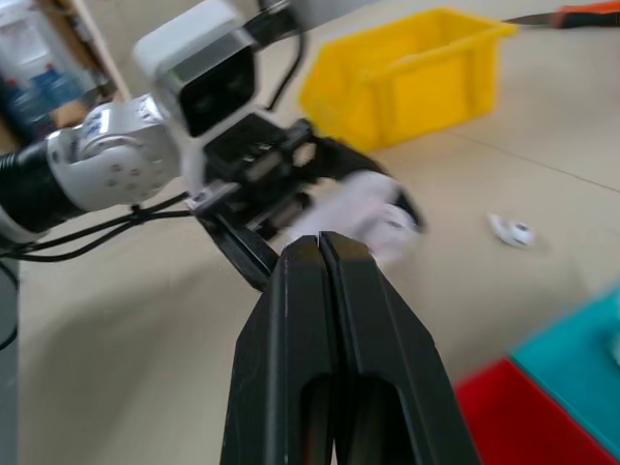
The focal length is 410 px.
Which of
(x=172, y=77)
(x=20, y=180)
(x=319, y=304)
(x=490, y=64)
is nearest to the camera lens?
(x=319, y=304)

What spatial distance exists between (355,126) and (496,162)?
4.89 inches

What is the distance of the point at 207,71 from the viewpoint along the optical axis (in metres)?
0.176

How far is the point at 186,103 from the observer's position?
0.597ft

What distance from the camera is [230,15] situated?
178 mm

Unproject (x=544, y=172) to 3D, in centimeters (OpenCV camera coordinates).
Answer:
(18.6, -4.8, 32.6)

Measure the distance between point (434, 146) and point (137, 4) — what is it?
0.869 m

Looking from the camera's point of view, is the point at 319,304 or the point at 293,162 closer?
the point at 319,304

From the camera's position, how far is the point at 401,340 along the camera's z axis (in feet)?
0.207

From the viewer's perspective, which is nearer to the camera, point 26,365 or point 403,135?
point 26,365

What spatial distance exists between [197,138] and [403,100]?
226 mm

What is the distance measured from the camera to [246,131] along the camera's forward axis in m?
0.211

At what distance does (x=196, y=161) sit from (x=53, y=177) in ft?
0.328

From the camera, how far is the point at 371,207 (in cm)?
17.3

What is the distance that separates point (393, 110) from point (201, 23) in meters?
0.230

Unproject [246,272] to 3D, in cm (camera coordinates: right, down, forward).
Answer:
(-2.9, 1.8, 18.2)

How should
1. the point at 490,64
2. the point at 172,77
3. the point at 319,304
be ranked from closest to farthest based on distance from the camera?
the point at 319,304 < the point at 172,77 < the point at 490,64

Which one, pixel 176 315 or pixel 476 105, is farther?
pixel 476 105

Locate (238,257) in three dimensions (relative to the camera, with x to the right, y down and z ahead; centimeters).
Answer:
(-3.3, 1.1, 18.6)

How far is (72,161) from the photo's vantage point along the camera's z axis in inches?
9.57

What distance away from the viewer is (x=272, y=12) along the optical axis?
7.65 inches

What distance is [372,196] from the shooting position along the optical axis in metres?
0.174

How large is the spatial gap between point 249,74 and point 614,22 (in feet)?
1.729
